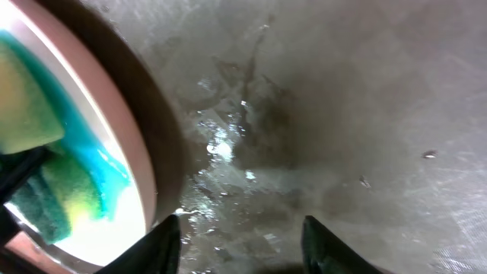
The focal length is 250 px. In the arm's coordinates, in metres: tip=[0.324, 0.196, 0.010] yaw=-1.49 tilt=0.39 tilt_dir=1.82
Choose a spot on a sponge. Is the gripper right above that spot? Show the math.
Sponge: pixel (31, 128)
Where the gripper would land: (257, 195)
Error right in the image ≈ -0.113 m
Error up in the image ≈ 0.021 m
Image right, in the arm's axes = (cos(yaw), sin(yaw)) = (cos(-1.49), sin(-1.49)) = (0.081, -0.997)
Image up, in the arm's axes = (-sin(yaw), cos(yaw)) = (0.997, 0.081)
Move = error right × image right + error up × image up = -0.113 × (0.081, -0.997) + 0.021 × (0.997, 0.081) = (0.012, 0.114) m
New position = tip + move = (0.324, 0.196) + (0.012, 0.114) = (0.336, 0.310) m
Distance to move = √(0.012² + 0.114²) = 0.115 m
Lined up (within 0.02 m)? 0.115 ≥ 0.02, so no
